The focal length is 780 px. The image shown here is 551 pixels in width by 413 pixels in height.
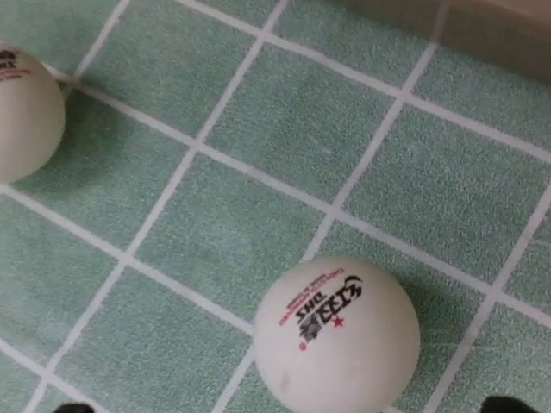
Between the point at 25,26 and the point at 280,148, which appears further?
the point at 25,26

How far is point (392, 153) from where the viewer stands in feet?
0.723

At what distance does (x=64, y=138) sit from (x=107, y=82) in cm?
2.2

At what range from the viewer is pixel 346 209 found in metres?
0.217

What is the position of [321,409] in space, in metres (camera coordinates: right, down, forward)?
(0.010, 0.046, 0.174)

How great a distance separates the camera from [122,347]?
0.216 meters

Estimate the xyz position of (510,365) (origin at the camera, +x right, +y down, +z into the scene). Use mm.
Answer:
(59, 40, 196)

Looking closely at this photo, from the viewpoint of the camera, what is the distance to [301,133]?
228 millimetres

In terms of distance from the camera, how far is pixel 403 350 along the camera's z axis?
174 millimetres

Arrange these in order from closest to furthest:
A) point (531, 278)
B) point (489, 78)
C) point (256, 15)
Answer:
point (531, 278) < point (489, 78) < point (256, 15)

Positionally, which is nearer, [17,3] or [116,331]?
[116,331]

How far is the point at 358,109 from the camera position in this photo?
0.744ft

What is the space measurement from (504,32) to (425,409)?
0.093 metres

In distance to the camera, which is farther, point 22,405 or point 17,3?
point 17,3

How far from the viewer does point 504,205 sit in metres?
0.210

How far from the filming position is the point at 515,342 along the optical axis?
0.198 meters

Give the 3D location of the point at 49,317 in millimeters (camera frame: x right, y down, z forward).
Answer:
(-65, 32, 223)

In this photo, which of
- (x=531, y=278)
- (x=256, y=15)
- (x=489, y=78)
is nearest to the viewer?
(x=531, y=278)

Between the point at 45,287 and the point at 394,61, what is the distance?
0.121 meters

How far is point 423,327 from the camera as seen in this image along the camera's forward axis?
203 mm

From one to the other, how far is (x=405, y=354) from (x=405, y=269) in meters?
0.039

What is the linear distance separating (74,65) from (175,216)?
63 mm

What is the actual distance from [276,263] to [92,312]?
2.16 inches
